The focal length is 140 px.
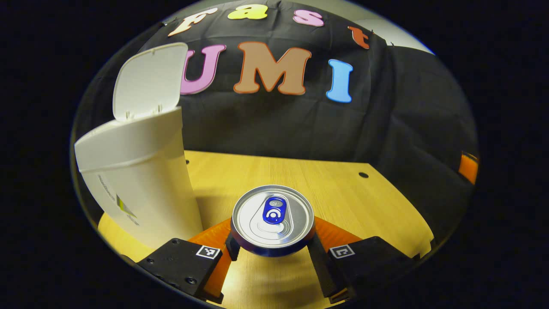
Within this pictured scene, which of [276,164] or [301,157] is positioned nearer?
[276,164]

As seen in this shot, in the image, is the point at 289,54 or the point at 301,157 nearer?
the point at 289,54

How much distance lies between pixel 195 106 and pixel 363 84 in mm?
859

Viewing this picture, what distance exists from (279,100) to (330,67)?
13.24 inches

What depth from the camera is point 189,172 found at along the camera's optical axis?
460 millimetres

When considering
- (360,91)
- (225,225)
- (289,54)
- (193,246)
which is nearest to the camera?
(193,246)

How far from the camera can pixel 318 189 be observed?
442 millimetres

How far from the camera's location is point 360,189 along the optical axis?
0.448 metres

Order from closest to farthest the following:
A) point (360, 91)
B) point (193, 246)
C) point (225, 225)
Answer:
1. point (193, 246)
2. point (225, 225)
3. point (360, 91)

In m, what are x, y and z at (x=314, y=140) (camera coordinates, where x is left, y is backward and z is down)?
(-0.208, -0.675, -0.090)

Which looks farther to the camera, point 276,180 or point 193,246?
point 276,180

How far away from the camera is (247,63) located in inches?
18.32

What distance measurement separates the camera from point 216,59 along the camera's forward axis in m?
0.432

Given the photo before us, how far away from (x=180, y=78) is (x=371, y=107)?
80.7 centimetres

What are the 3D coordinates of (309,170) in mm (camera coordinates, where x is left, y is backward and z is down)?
(-151, -566, 71)

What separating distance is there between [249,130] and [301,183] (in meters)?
0.372

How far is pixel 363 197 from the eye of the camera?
1.312 feet

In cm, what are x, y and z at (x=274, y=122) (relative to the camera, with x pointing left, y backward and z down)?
(0.0, -62.9, -17.8)

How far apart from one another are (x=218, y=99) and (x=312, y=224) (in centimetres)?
64.2

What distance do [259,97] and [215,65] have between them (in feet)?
0.966

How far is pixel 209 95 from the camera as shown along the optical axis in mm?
523

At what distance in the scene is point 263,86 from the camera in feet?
1.750

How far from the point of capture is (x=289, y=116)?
617 millimetres
